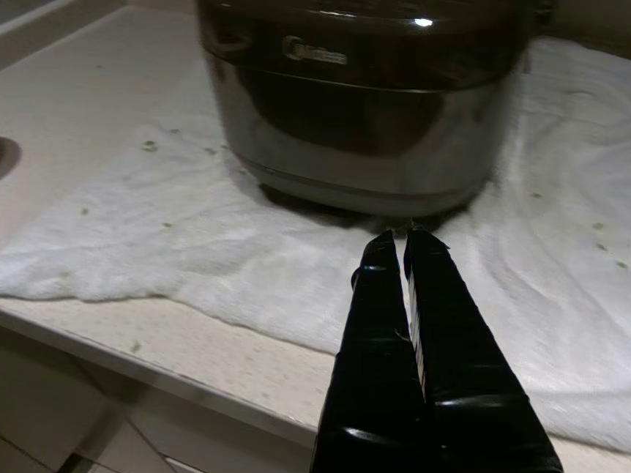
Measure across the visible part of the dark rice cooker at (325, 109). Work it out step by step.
Actual size ≈ 22.0 cm
Edges: (218, 109), (499, 109)
Apparent size = 499 − 218 = 281 px
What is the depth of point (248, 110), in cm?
35.7
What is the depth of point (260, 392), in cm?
34.1
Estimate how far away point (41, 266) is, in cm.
39.8
